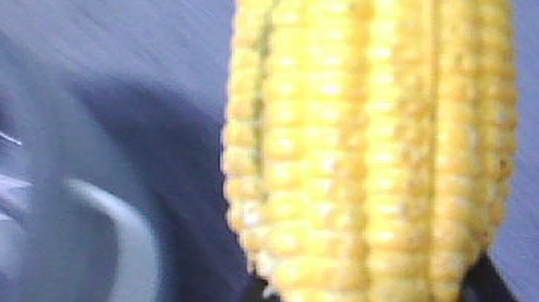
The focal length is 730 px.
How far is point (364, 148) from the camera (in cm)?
9.1
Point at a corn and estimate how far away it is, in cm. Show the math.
Position in the image: (370, 127)
Edge pixels: (226, 124), (514, 124)
Apparent span = 514 − 226 = 288 px
Physical span ≈ 3.9 cm
Distance = focal length × physical span ÷ apparent span = 730 × 3.9 ÷ 288 = 9.9 cm
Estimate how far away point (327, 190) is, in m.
0.090
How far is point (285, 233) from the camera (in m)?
0.091
